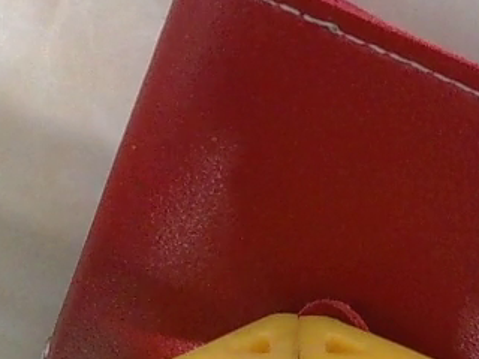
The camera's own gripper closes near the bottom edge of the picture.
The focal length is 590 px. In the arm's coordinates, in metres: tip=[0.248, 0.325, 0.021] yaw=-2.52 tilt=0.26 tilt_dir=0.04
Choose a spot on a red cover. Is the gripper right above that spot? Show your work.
Red cover: pixel (313, 154)
Spot straight below the gripper: (320, 290)
Gap right in the image ~ 0.002 m
Gap up in the image ~ 0.032 m
Image right, in the arm's axes = (cos(yaw), sin(yaw)) = (cos(-2.52), sin(-2.52)) = (-0.813, -0.582)
Image up, in the arm's axes = (-sin(yaw), cos(yaw)) = (0.582, -0.813)
Move = gap right * image right + gap up * image up = 0.002 * (-0.813, -0.582) + 0.032 * (0.582, -0.813) = (0.017, -0.027) m
Target = tip + move = (0.248, 0.325) + (0.017, -0.027) = (0.265, 0.298) m
Length of the move = sqrt(0.017**2 + (-0.027)**2) = 0.032 m
Lined up (within 0.02 m)? 0.032 >= 0.02, so no
